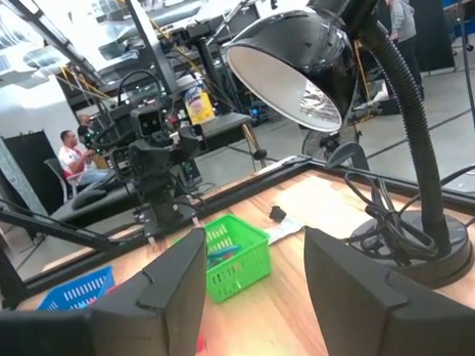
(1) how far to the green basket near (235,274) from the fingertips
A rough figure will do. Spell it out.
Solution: thirteen inches
